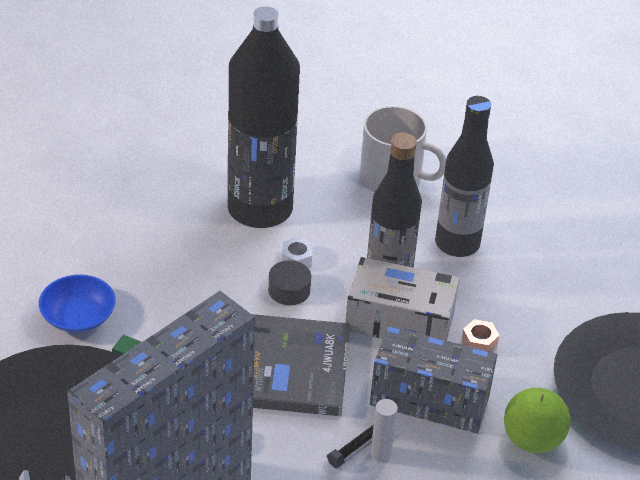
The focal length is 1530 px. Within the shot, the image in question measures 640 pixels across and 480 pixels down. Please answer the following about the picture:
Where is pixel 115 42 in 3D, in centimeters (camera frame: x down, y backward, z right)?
(-29.6, -228.7, -30.6)

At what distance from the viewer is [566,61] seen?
90.86 inches

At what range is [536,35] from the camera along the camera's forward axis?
92.62 inches

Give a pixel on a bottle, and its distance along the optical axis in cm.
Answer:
[396, 207], 183.0 cm

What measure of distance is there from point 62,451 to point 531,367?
56.9cm

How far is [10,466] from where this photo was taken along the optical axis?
170.3 cm

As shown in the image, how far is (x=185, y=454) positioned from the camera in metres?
1.56

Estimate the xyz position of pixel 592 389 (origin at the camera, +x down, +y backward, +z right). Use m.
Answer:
(0.179, -1.827, 0.326)

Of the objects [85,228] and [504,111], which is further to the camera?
[504,111]

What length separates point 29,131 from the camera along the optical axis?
2128mm

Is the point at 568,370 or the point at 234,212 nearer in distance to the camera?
the point at 568,370

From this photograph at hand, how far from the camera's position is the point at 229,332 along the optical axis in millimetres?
1503

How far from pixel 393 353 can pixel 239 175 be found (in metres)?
0.35

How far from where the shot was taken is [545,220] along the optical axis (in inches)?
80.60

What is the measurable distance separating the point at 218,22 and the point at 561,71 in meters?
0.53

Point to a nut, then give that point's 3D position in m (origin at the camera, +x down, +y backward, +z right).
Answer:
(298, 248), at (0.011, -1.972, -0.028)

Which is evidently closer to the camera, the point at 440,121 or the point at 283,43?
the point at 283,43

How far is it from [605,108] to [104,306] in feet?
2.67

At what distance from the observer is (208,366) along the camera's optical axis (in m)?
1.50
